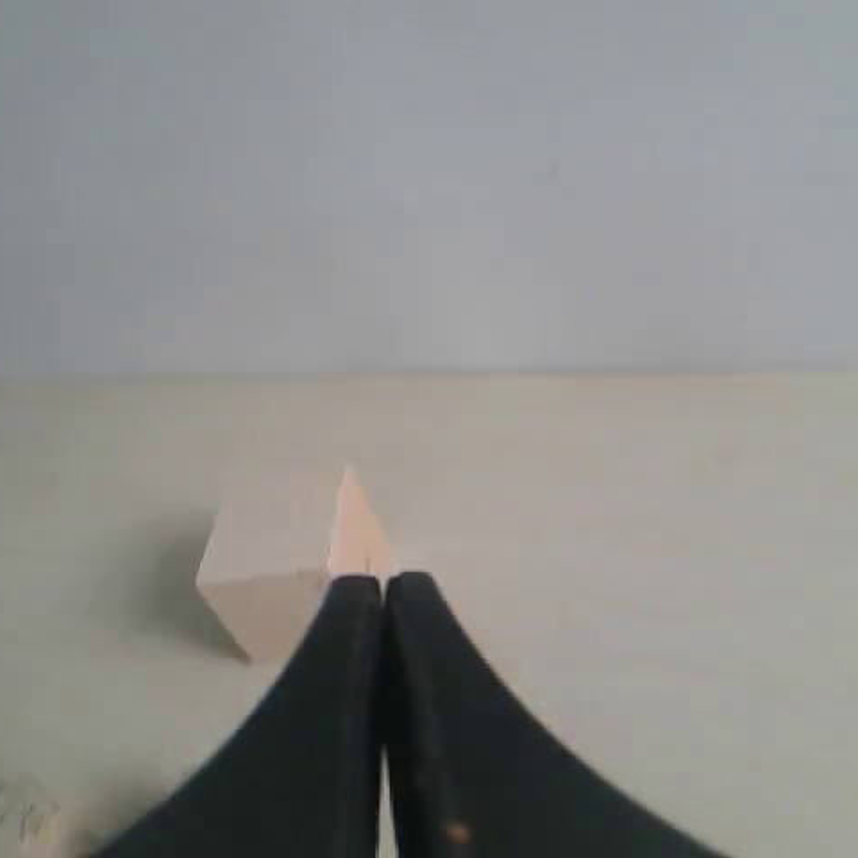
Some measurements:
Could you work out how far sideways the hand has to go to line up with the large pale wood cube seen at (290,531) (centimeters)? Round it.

5 to the left

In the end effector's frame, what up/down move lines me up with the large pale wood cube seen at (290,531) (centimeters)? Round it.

18 down

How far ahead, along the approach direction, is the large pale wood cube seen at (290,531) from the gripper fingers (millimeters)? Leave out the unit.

350

